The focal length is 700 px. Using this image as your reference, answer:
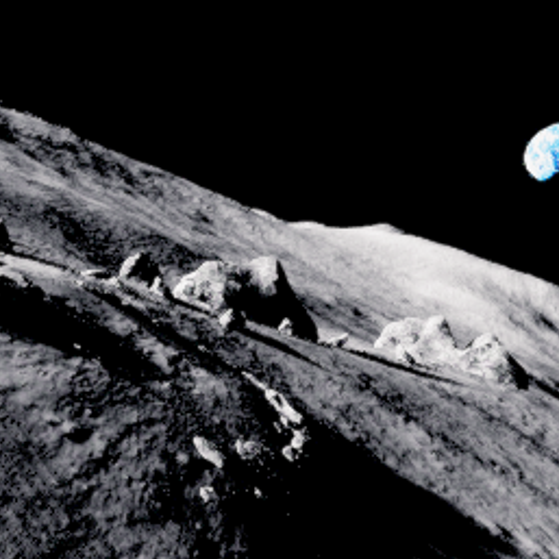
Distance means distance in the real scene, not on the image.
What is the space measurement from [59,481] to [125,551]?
203cm

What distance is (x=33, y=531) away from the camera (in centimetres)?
1202

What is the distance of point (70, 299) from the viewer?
27088 millimetres

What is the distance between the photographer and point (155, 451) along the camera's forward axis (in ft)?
57.6

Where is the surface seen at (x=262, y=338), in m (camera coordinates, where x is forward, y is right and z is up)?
(46.72, -1.42, -3.90)

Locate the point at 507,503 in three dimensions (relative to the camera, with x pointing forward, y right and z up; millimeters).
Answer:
(34437, 10419, -10453)

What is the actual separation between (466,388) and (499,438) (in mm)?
21277

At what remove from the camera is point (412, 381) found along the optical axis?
60322 millimetres

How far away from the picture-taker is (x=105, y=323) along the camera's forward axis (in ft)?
85.6

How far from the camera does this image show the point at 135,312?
31.4 meters

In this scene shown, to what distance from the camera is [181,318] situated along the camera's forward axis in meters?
40.0

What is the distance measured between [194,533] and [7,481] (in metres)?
4.41

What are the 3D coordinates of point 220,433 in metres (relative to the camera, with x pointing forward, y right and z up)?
(20.92, -1.87, -4.62)

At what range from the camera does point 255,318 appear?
62.1 metres

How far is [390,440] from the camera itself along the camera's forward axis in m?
35.9

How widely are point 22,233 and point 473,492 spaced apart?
2179 inches

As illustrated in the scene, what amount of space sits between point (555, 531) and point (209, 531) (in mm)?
22975
